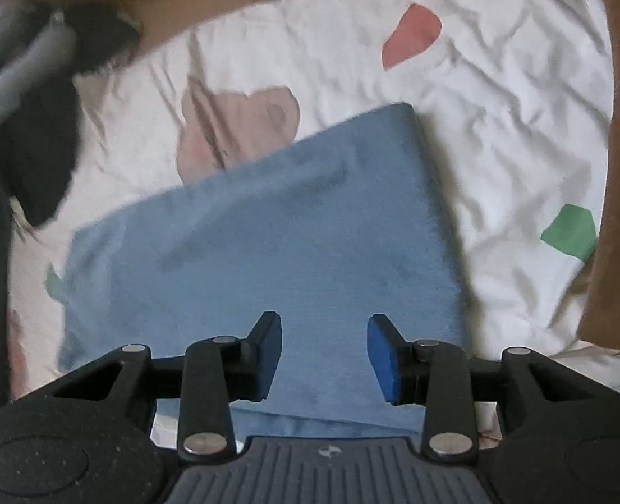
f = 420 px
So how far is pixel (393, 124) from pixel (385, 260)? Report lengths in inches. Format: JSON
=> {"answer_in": 4.6}
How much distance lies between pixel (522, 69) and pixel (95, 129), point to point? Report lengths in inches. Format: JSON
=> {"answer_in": 23.8}
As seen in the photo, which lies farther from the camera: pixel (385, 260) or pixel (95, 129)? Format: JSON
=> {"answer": "pixel (95, 129)"}
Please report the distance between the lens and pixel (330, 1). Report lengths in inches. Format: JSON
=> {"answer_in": 16.2}
